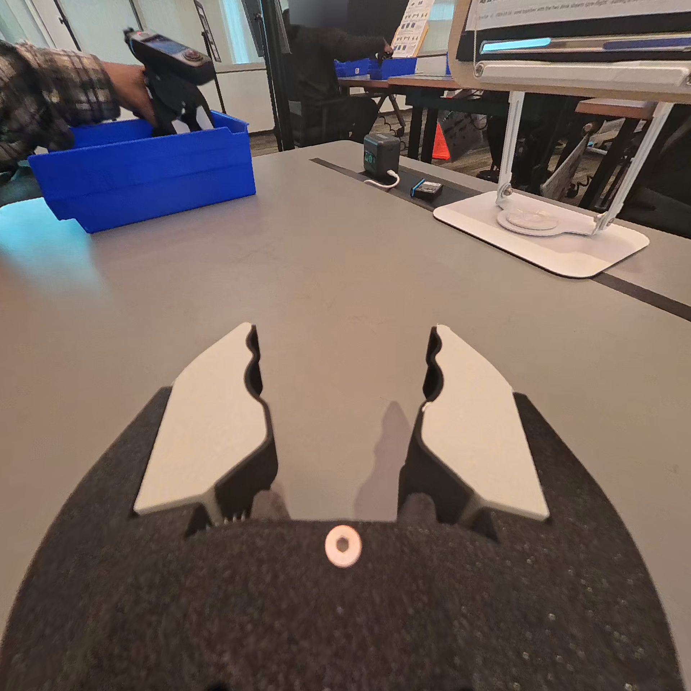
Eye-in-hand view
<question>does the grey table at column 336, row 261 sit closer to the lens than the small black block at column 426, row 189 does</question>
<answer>Yes</answer>
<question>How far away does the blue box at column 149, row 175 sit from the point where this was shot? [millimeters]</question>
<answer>420 millimeters</answer>
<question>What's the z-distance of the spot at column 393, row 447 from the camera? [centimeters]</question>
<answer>18.6 centimeters</answer>
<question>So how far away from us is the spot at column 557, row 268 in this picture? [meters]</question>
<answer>0.314 meters</answer>
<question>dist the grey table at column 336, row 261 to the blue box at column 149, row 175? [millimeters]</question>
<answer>317 millimeters</answer>
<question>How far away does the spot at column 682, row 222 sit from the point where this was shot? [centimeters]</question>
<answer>79.6 centimeters</answer>
